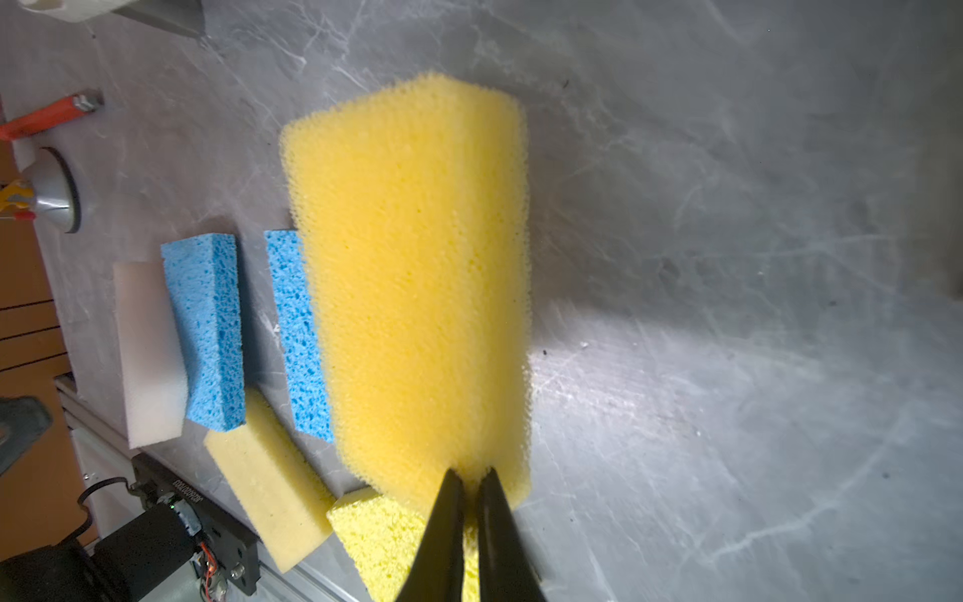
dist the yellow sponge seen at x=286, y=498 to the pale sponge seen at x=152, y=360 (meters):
0.120
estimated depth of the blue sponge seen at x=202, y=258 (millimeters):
218
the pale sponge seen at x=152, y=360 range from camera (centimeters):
21.5
